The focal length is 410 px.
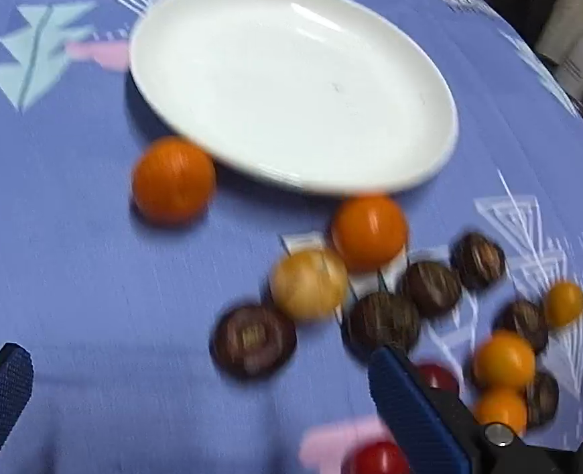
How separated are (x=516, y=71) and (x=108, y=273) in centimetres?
50.8

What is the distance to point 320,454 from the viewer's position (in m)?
0.19

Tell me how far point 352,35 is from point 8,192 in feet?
1.07

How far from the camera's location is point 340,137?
0.955ft

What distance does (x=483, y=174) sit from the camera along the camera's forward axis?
32.3 centimetres

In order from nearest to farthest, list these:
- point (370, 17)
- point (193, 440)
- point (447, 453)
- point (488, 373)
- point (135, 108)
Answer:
point (447, 453) < point (193, 440) < point (488, 373) < point (135, 108) < point (370, 17)

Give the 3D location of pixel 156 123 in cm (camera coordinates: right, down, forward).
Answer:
(-9.1, -7.9, 26.5)

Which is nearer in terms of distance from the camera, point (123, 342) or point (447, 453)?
point (447, 453)

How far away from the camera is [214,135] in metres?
0.26

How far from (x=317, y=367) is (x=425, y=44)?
0.37 meters

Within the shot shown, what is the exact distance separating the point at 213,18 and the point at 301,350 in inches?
11.20

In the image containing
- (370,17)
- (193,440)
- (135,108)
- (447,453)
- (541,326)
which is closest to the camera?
(447,453)

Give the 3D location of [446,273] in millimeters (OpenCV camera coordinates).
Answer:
(94, 21, 234)

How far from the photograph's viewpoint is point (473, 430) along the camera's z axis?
0.08 metres

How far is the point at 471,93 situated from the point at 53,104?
1.274 ft

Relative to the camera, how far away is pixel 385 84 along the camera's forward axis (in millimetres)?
339

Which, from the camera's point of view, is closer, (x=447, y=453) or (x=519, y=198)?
(x=447, y=453)

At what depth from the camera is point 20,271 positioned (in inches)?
7.50

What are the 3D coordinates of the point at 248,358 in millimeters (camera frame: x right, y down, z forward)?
(-19, 57, 186)

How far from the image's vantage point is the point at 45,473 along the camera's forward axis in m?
0.14

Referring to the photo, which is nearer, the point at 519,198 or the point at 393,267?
the point at 393,267

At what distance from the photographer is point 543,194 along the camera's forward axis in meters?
0.34

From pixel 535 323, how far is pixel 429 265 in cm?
9.4
